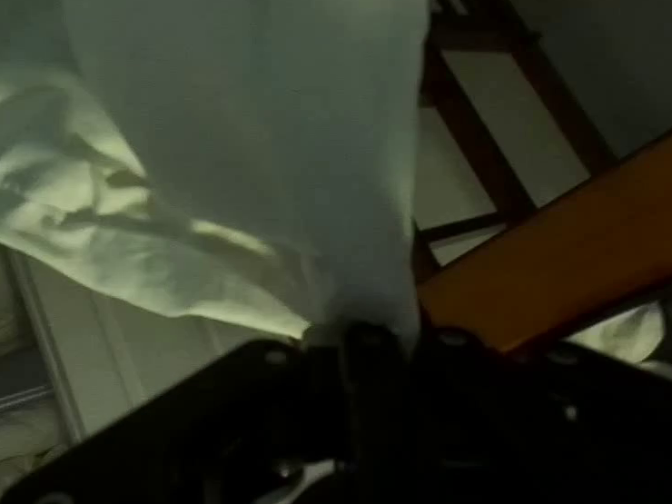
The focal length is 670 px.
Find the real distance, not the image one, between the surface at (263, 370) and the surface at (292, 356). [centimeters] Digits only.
0.8
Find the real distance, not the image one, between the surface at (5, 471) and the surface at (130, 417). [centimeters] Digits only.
171.2
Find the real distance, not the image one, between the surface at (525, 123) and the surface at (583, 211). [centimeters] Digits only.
126.2
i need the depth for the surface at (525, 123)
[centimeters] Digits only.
176.5
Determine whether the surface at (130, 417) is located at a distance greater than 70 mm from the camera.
Yes.
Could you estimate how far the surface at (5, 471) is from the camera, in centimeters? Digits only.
154.3
